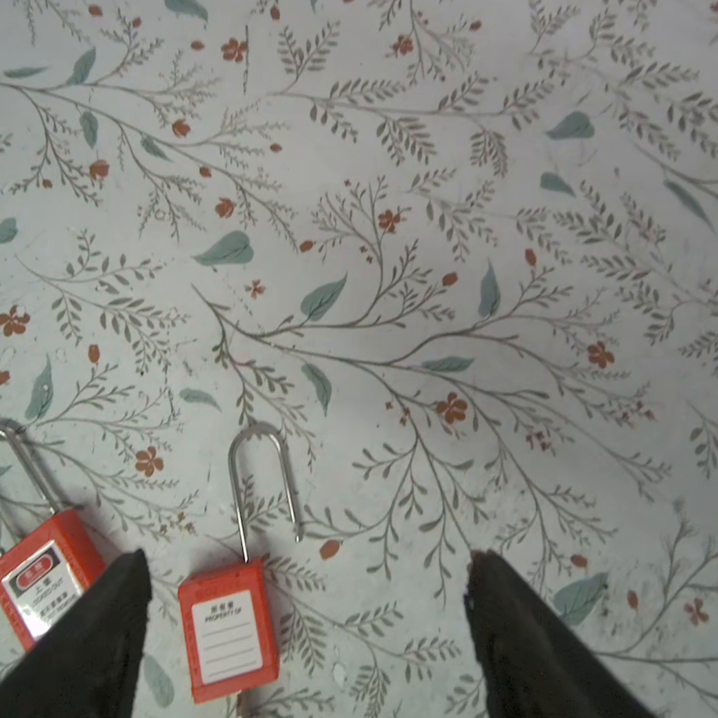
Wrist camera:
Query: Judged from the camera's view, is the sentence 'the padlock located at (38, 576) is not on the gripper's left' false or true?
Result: false
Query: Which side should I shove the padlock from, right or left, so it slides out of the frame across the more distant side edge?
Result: left
